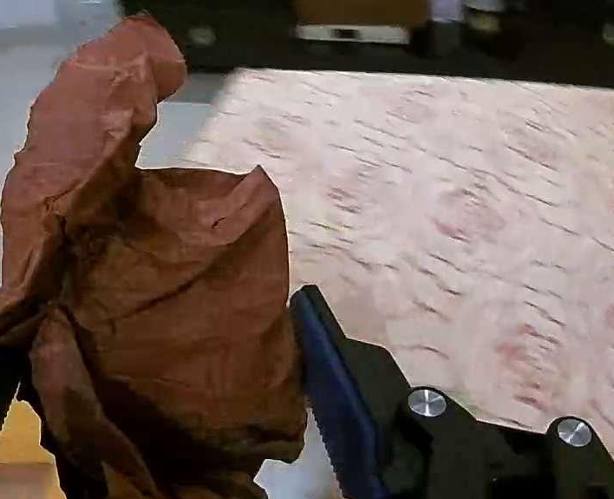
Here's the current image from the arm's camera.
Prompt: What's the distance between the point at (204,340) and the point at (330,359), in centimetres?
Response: 2.4 centimeters.

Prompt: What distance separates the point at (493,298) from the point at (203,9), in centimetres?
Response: 124.5 centimeters.

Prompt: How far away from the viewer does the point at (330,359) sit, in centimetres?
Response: 9.5 centimeters.

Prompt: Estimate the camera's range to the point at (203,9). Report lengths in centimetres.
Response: 132.2 centimeters.

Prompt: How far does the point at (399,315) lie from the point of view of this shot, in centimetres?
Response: 35.0 centimeters.

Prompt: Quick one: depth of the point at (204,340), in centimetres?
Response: 10.0 centimeters.

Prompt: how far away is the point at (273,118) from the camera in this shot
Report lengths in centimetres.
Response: 54.8 centimeters.

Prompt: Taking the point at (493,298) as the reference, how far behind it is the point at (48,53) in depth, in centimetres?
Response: 152.3 centimeters.

